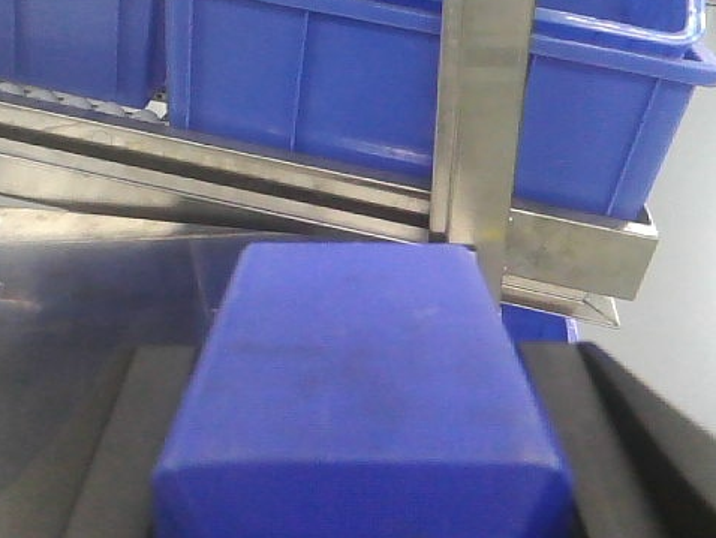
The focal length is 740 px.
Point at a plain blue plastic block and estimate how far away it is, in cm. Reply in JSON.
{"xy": [361, 430], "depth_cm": 7.8}
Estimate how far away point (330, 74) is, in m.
0.645
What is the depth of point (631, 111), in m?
0.615
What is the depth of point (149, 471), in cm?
8.2
